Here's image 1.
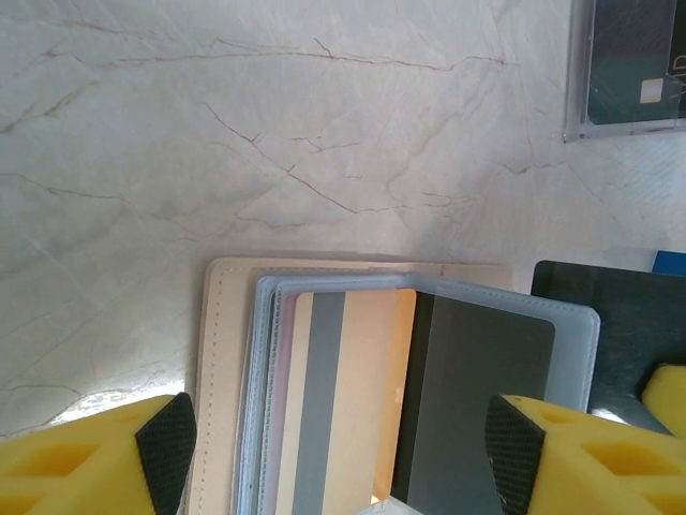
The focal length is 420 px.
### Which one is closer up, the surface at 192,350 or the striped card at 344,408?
The surface at 192,350

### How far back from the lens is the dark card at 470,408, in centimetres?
15.0 cm

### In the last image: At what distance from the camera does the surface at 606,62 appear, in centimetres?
21.6 cm

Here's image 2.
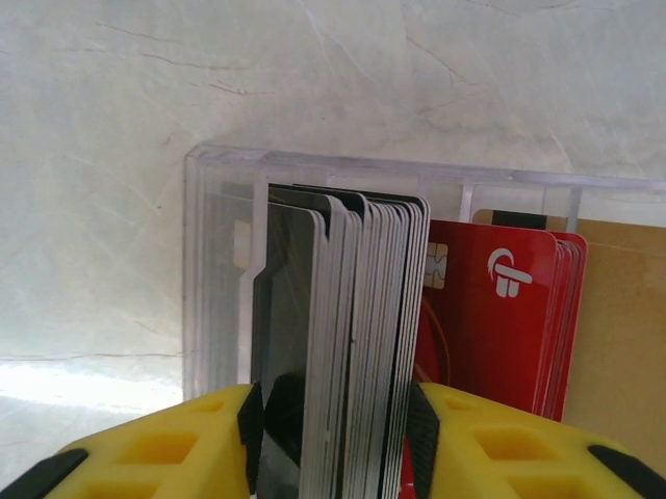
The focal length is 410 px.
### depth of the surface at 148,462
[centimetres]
6.8 cm

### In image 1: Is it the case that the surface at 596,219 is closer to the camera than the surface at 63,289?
No

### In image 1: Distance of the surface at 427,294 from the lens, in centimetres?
16.0 cm

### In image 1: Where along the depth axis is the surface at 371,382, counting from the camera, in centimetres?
15.7 cm

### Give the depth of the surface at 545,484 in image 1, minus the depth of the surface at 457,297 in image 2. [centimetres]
-3.2 cm

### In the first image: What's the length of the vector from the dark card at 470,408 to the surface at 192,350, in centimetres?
9.8 cm

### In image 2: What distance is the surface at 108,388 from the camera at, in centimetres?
12.7 cm

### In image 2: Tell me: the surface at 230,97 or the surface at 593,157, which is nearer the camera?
The surface at 230,97

